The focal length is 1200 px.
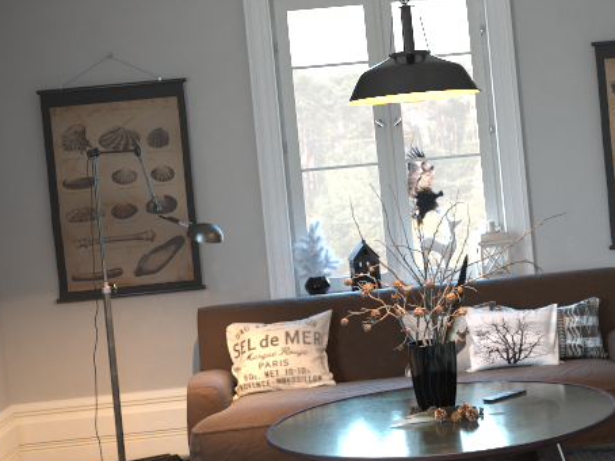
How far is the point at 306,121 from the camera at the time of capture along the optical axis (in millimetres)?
6555

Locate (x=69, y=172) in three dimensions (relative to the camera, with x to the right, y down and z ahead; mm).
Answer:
(-1258, -309, 6525)

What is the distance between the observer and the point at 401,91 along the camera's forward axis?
4.17m

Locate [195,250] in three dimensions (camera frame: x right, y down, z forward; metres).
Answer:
(-0.59, 0.10, 6.52)

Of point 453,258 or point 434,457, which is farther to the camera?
point 453,258

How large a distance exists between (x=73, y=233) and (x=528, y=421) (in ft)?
10.4

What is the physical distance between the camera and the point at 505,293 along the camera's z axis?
590 cm

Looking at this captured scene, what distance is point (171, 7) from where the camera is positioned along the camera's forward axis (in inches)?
256

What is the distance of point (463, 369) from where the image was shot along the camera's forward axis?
224 inches

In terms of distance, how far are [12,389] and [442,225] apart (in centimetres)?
246

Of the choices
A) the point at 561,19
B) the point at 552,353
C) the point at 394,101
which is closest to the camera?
the point at 394,101

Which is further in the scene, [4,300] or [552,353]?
[4,300]

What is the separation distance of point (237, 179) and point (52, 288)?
1145 mm

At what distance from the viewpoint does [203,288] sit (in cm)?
652

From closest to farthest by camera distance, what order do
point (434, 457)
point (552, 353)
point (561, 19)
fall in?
point (434, 457), point (552, 353), point (561, 19)

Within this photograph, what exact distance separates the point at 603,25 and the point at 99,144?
280cm

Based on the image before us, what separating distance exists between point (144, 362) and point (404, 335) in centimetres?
153

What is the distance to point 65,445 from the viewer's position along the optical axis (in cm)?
659

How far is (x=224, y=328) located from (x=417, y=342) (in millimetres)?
1672

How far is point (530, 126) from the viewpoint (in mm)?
6468

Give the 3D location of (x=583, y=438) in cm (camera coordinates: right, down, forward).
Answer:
(120, 91, 518)

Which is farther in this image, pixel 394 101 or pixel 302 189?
pixel 302 189

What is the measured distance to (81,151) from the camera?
21.4ft
